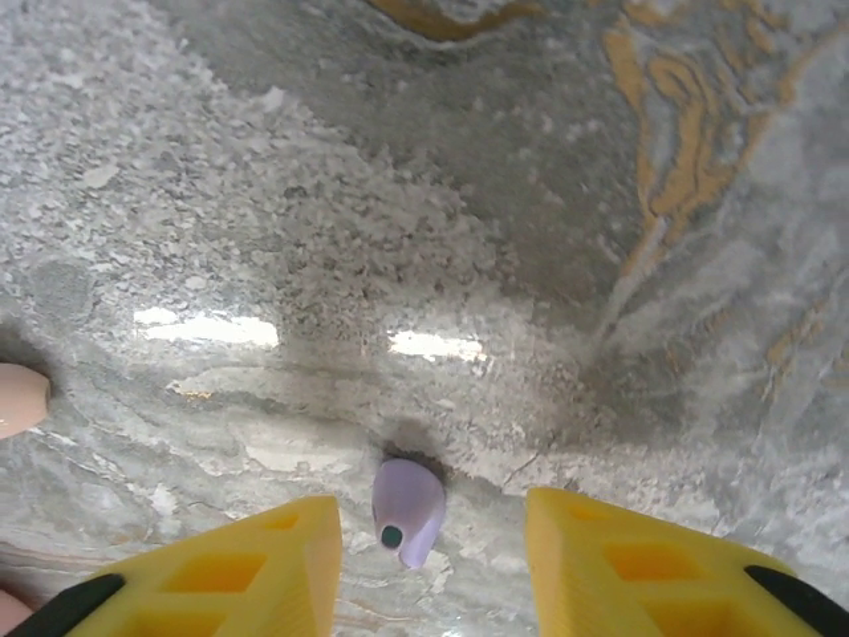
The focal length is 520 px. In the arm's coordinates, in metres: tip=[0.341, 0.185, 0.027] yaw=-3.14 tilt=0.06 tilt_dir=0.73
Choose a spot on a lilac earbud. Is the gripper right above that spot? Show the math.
Lilac earbud: at (407, 508)
Where the gripper would land: (433, 485)
Gap right in the picture ≈ -0.004 m
Gap up in the picture ≈ -0.002 m
Picture right, in the arm's axes = (cos(yaw), sin(yaw)) = (cos(-3.14), sin(-3.14)) = (-1.000, -0.002)
Picture up, in the arm's axes = (-sin(yaw), cos(yaw)) = (0.002, -1.000)
Move = gap right · picture right + gap up · picture up = -0.004 · (-1.000, -0.002) + (-0.002) · (0.002, -1.000) = (0.004, 0.002) m
Goal = tip + move = (0.341, 0.185) + (0.004, 0.002) = (0.345, 0.187) m
Distance to move = √(0.004² + 0.002²) = 0.004 m
Lined up (within 0.02 m)? 0.004 < 0.02, so yes
